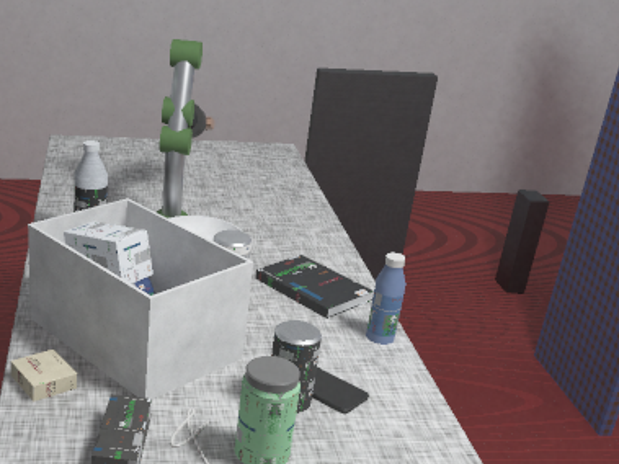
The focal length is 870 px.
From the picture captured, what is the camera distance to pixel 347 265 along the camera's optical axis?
1.729 m

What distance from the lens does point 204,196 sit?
1974mm

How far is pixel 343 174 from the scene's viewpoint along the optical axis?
9.364ft

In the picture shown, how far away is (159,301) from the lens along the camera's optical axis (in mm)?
1163

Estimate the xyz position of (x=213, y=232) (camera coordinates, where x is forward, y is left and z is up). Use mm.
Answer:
(1730, 192, -1)

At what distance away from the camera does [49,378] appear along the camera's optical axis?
118.9cm

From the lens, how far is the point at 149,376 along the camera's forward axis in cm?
120.2

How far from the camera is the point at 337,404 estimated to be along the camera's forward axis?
1.266 metres

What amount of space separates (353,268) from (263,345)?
368 millimetres

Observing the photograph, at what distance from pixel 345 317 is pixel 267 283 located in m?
0.168

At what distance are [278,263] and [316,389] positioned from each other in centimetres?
40.4

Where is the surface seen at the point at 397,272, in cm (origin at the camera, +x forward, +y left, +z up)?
(142.0, -13.9, -6.5)

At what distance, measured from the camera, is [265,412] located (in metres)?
1.073

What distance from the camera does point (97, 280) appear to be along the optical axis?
4.014 feet

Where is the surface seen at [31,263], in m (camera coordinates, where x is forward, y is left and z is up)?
(1.338, 0.440, -0.049)
